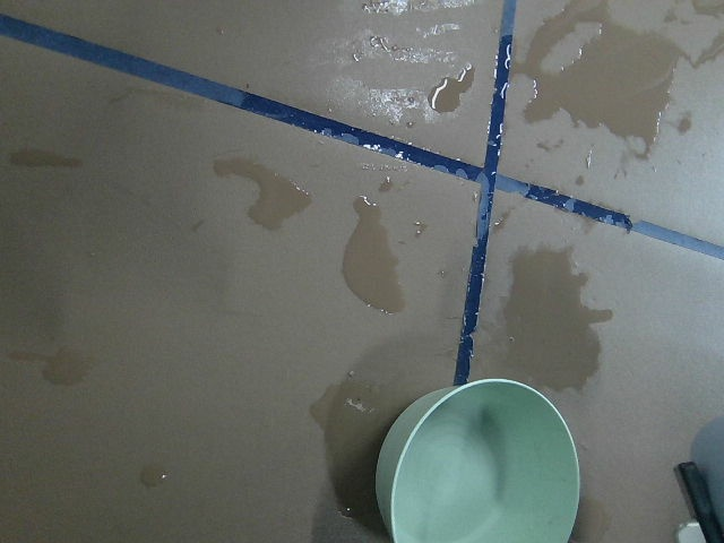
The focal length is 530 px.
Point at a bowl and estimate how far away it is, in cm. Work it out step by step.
Pixel: (479, 460)
Edges: (378, 460), (577, 460)
Apparent size = 577 - 378 = 199 px
Real size ≈ 11.6 cm
Depth = focal length · real size / apparent size = 530 · 11.6 / 199 = 30.9 cm
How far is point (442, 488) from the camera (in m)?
0.309
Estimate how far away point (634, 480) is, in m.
0.372
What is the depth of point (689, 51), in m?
0.419
